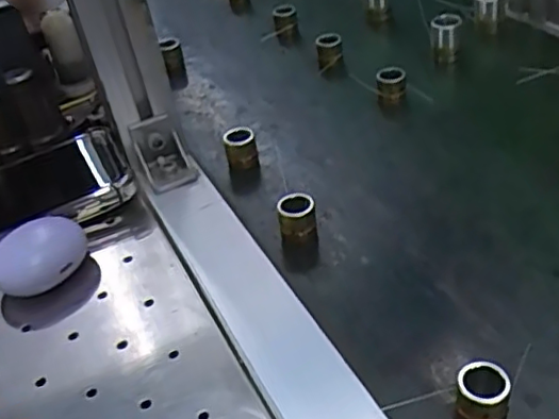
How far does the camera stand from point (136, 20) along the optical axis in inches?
15.62

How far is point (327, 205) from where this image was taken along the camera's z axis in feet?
1.32

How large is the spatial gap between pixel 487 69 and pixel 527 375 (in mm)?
298

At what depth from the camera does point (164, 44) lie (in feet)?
1.79

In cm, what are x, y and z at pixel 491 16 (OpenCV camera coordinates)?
(16.3, -14.9, 52.1)

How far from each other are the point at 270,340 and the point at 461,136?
0.20 m

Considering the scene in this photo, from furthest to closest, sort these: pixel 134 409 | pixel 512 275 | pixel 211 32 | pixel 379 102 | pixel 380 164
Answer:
pixel 211 32 > pixel 379 102 > pixel 380 164 > pixel 512 275 > pixel 134 409

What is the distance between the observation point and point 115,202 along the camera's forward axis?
1.359ft

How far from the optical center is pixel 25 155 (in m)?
0.46

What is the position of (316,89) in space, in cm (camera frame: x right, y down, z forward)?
(2.8, -9.1, 51.5)

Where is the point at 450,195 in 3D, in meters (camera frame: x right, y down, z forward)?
(0.099, -0.008, 0.393)

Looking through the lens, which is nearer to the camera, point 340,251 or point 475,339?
point 475,339

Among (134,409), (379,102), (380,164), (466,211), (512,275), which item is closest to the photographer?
(134,409)

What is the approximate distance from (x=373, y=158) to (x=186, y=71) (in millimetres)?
187

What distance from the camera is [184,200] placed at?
1.385 feet

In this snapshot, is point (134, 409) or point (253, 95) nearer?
point (134, 409)

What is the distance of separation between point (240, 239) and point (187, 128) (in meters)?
0.13

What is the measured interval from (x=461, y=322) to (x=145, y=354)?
15.3 cm

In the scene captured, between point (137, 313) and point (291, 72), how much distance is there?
266 mm

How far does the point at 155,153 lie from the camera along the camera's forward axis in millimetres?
440

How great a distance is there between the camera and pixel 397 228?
1.242 ft

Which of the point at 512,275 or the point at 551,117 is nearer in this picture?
the point at 512,275

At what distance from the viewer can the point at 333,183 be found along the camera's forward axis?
0.42 meters
